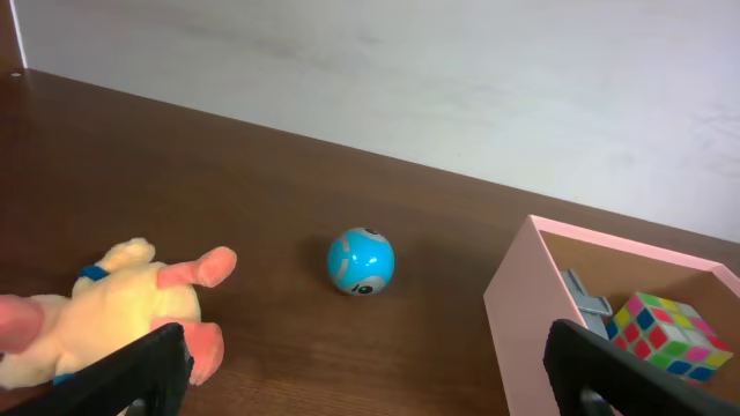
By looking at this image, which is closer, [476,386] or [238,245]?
[476,386]

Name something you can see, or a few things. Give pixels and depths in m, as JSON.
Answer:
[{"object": "coloured puzzle cube", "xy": [664, 335], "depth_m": 0.310}, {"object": "blue ball", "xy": [361, 260], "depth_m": 0.310}]

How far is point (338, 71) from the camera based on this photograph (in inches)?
22.05

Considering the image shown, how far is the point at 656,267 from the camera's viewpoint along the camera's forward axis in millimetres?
342

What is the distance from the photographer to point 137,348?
0.077m

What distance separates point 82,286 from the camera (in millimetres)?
224

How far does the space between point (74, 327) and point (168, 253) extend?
5.19 inches

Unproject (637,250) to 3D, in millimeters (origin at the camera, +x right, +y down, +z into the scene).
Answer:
(242, 37, 338)

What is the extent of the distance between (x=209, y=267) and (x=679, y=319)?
38.6 cm

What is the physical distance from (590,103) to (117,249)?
2.045ft

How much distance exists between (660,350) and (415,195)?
317mm

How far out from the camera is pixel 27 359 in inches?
7.90

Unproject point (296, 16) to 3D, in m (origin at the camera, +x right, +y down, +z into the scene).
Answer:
(-0.106, -0.271, 0.525)

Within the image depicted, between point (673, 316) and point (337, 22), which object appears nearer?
point (673, 316)

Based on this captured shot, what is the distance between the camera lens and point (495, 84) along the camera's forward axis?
55.9 centimetres

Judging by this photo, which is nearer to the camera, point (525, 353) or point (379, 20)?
point (525, 353)

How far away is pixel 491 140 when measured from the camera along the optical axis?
0.605m

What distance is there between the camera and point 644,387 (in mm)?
63
